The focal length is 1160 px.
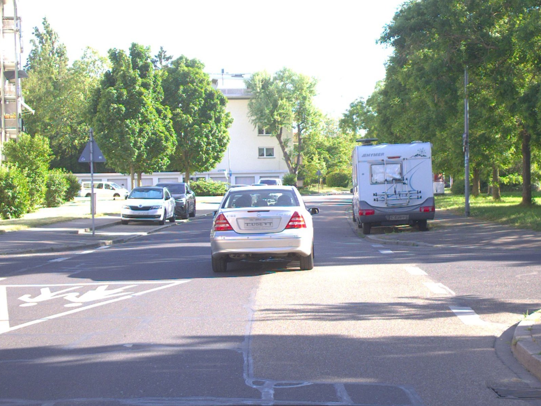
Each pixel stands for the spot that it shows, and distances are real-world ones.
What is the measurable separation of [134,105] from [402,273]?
5526 cm

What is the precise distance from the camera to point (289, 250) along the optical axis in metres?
17.9

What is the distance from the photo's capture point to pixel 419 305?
14.2 meters

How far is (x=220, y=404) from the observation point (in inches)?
325

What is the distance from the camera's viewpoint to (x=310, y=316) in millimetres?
13093

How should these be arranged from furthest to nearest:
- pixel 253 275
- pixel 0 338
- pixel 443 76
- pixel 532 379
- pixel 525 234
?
pixel 443 76 > pixel 525 234 > pixel 253 275 > pixel 0 338 > pixel 532 379

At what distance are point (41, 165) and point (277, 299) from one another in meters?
44.9

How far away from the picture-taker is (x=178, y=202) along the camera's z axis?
45672 millimetres

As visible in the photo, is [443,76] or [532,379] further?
[443,76]

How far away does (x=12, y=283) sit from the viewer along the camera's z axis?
1864 cm

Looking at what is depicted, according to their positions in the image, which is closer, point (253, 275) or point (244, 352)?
point (244, 352)

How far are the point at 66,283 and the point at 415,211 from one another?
17.3 meters

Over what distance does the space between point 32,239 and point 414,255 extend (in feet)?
41.7

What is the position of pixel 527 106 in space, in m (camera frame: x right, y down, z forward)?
(7.78, -2.92, 34.96)

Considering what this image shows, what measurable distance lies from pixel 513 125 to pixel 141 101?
38531 millimetres

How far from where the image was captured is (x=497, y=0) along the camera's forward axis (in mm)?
36408

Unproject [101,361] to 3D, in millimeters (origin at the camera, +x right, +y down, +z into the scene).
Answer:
(-1448, 1353, 9962)

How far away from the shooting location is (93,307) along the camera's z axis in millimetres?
14412

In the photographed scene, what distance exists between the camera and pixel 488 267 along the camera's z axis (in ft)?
63.7

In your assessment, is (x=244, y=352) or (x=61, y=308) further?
(x=61, y=308)

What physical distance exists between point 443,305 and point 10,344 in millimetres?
5454

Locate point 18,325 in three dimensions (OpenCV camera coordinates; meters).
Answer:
(-2.79, 1.35, 12.89)

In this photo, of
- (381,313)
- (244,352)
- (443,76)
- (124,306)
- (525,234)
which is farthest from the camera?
(443,76)
